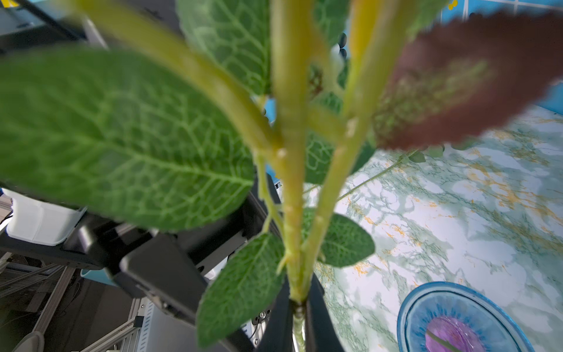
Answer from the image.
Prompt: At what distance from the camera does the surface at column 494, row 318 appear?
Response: about 17.6 cm

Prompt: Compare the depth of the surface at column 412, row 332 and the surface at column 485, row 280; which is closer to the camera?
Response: the surface at column 412, row 332

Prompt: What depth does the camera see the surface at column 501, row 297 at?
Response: about 32.3 cm

